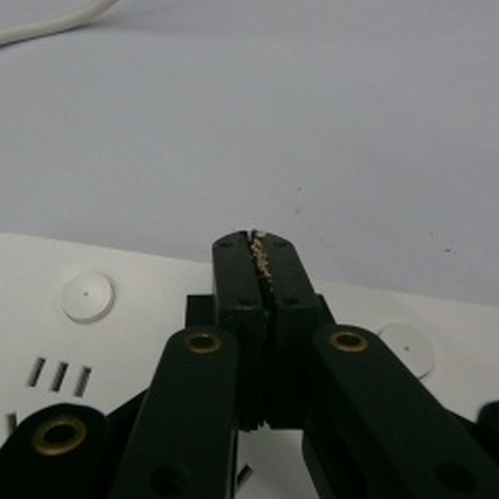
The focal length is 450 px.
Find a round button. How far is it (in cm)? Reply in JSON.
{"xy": [88, 292], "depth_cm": 12.4}
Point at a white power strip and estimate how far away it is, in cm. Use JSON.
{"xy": [50, 317], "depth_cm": 12.2}
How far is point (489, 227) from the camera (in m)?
0.164
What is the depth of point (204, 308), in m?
0.088
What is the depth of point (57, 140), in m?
0.201
